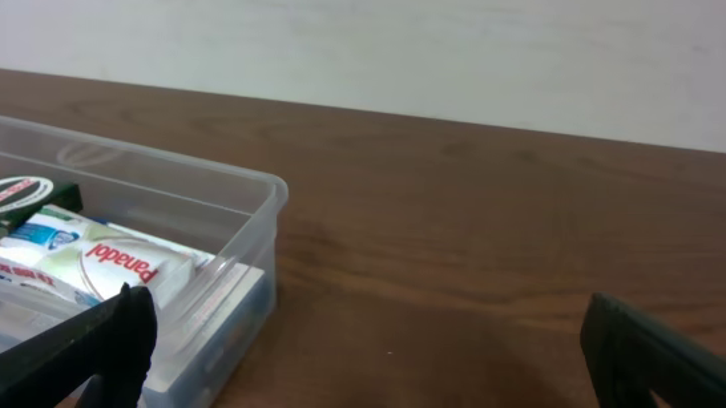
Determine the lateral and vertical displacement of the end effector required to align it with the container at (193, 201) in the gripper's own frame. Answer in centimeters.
It's 13 centimetres to the left and 8 centimetres down.
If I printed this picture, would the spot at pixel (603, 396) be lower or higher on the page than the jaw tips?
The spot at pixel (603, 396) is lower in the picture.
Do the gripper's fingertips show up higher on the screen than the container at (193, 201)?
No.
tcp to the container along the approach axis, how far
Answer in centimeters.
Approx. 21 centimetres.
